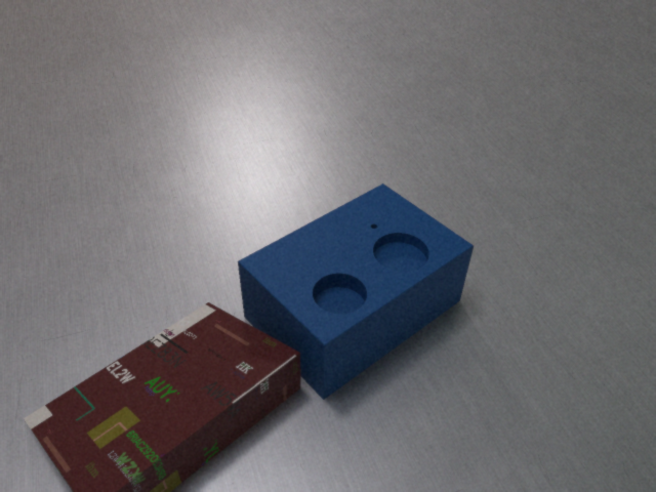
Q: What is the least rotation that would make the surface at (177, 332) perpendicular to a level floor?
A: approx. 70 degrees
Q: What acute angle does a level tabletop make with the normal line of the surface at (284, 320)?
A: approx. 0 degrees
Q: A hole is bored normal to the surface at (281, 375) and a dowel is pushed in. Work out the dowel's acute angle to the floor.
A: approx. 0 degrees
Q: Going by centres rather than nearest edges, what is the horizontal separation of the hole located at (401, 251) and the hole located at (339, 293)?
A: approx. 5.9 centimetres
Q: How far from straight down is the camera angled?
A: approx. 47 degrees
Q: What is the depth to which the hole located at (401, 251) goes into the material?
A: approx. 1.0 centimetres
